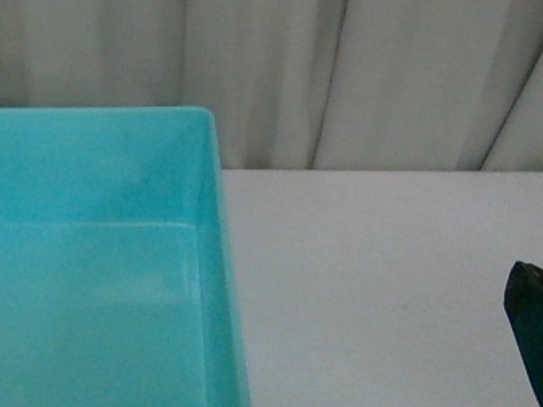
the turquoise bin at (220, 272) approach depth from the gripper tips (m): 0.182
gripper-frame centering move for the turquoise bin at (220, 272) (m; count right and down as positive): (0.014, 0.165)
